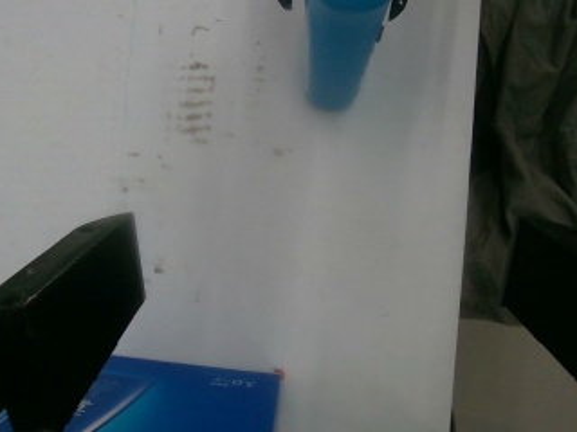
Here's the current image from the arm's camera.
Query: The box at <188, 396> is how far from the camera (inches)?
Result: 11 inches
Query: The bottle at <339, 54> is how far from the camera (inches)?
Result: 9 inches
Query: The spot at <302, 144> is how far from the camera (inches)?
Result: 13 inches
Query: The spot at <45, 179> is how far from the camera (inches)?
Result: 13 inches
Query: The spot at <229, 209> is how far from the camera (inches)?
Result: 13 inches
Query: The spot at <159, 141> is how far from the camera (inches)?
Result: 13 inches
